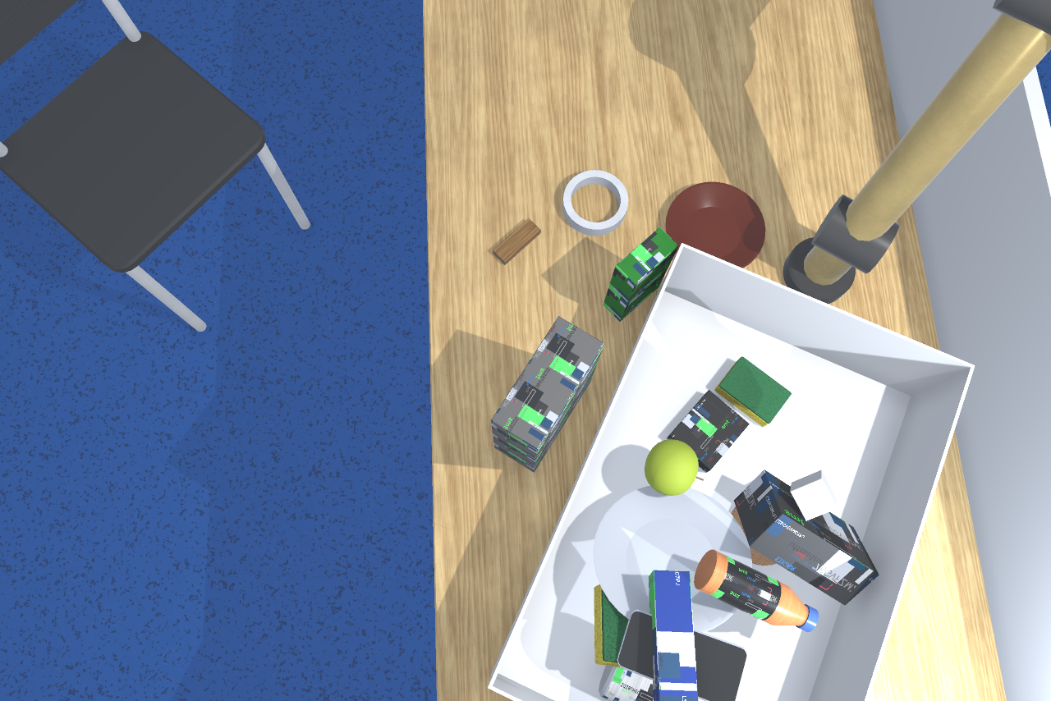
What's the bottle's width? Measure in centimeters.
about 5 cm

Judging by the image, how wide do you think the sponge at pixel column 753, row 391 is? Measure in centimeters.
about 9 cm

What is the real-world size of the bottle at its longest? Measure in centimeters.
about 16 cm

